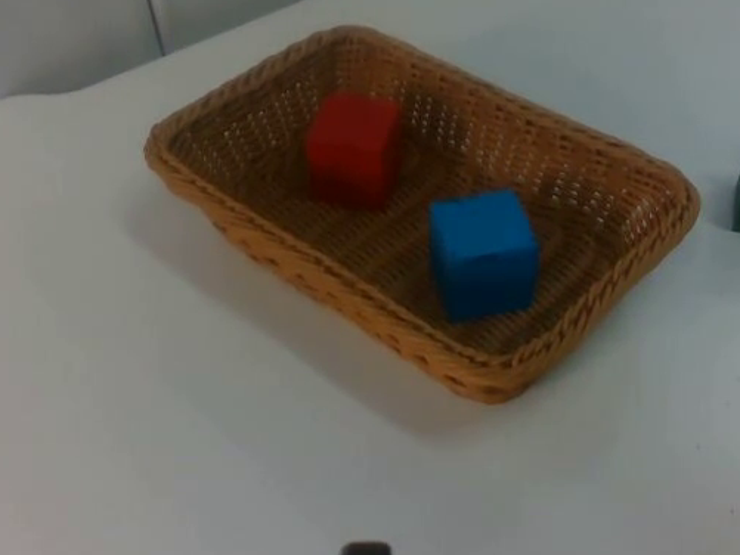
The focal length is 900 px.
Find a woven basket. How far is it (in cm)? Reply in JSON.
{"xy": [609, 208], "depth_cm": 54.8}
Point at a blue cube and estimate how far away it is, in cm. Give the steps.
Pixel: (485, 245)
Opposite edges: (474, 197), (495, 313)
Size in pixels = sqrt((495 - 474)**2 + (313 - 197)**2) = 118 px
Physical size ~ 6.7 cm
Depth = focal length * physical size / size in pixels = 900 * 6.7 / 118 = 51.1 cm
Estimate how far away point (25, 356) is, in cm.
52.5
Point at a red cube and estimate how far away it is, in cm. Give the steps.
Pixel: (353, 139)
Opposite edges: (343, 203), (364, 96)
Size in pixels = sqrt((364 - 343)**2 + (203 - 96)**2) = 109 px
Physical size ~ 6.8 cm
Depth = focal length * physical size / size in pixels = 900 * 6.8 / 109 = 56.1 cm
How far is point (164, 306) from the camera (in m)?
0.55
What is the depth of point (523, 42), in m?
0.73
